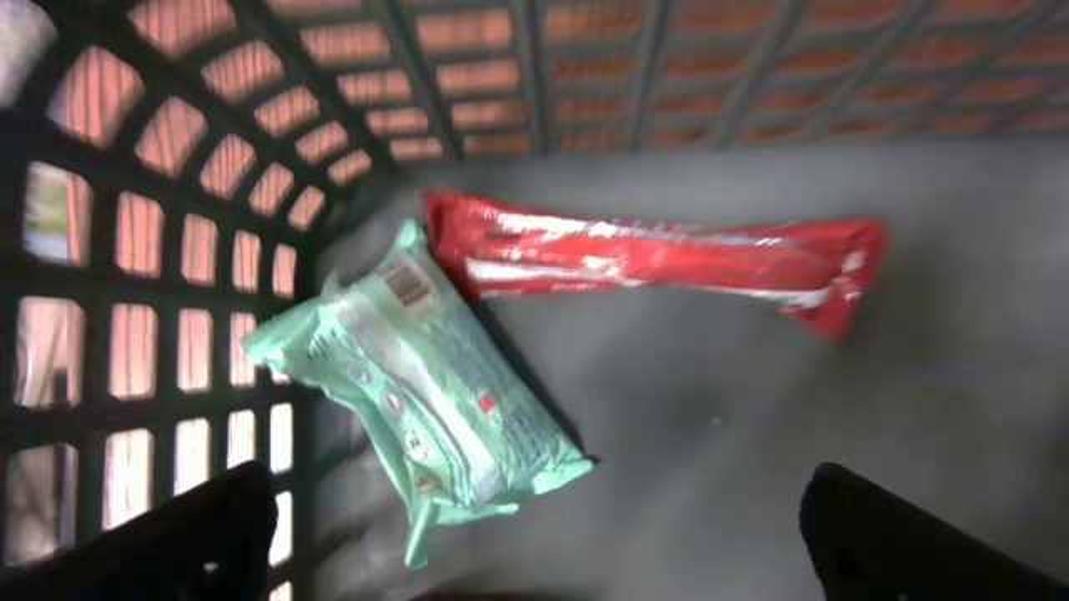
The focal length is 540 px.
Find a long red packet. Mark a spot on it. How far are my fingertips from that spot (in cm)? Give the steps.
Where the fingertips would meet: pixel (533, 492), depth ≈ 9.5 cm
Long red packet: pixel (510, 249), depth ≈ 22.5 cm
Forward = object depth − fingertip depth = 22.5 − 9.5 = 13.0 cm
Right of the fingertips ≈ -1.1 cm
Down from the fingertips ≈ -5.5 cm
Distance = √(forward² + right² + down²) = √(13.0² + (-1.1)² + (-5.5)²) = 14.2 cm
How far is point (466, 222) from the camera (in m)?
0.23
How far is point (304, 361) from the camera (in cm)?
20.8
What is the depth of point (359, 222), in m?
0.25
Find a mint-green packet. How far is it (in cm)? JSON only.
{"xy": [385, 343], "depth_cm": 20.2}
